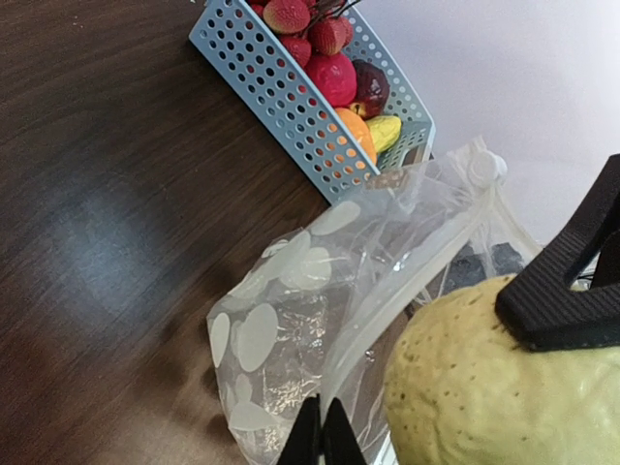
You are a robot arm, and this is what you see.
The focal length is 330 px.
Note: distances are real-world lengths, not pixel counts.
(1) need distance the spot at pixel column 318, row 405 to the spot at pixel column 579, row 73
Tell me briefly.
Solution: The distance is about 682 millimetres.
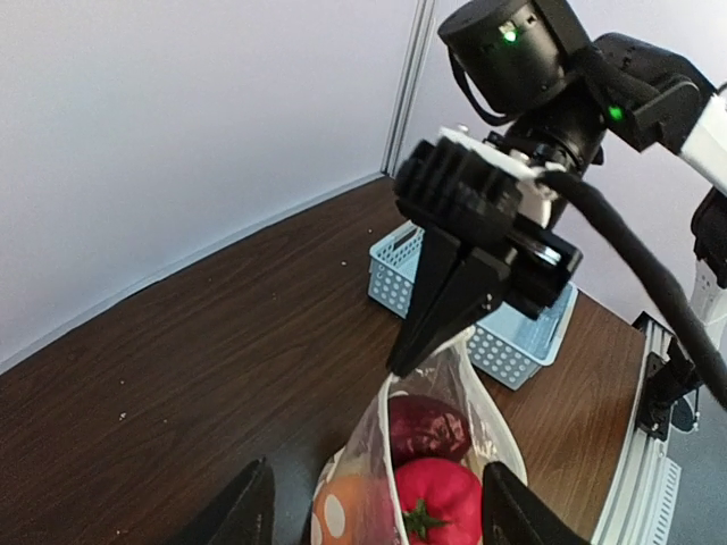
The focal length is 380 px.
(2) need distance the spot at pixel column 98, row 293 to the spot at pixel column 603, row 265
Tell me briefly.
Solution: The distance is about 933 millimetres.
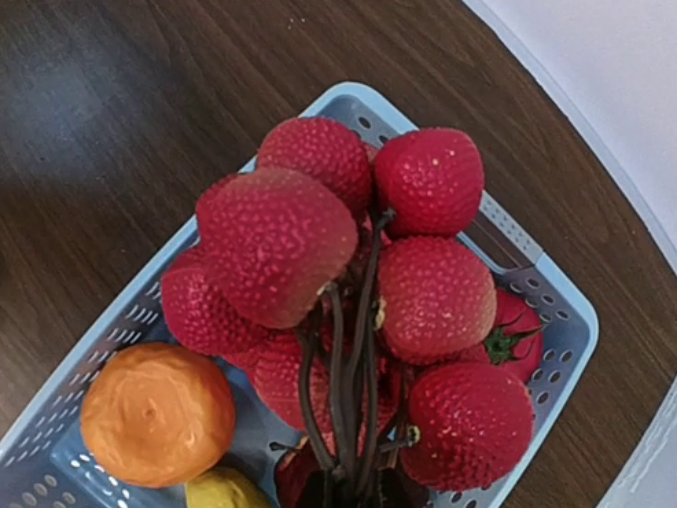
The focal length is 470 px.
(3) need distance the spot at pixel column 94, row 217 to the spot at pixel column 48, row 273
Tell me briefly.
Solution: The distance is about 47 millimetres.
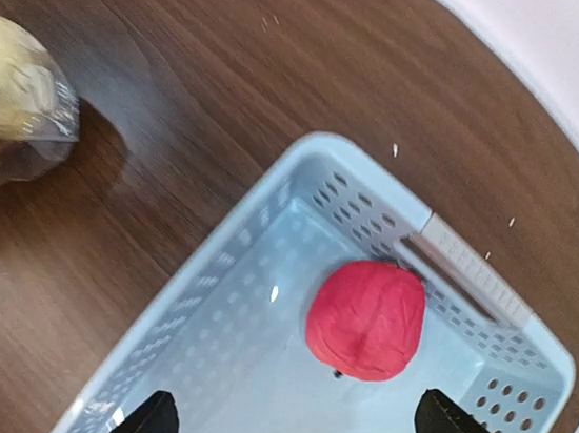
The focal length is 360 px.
(4) need distance the spot at pixel column 27, row 107 to the spot at pixel column 350, row 27
Tell me briefly.
Solution: The distance is about 239 millimetres.
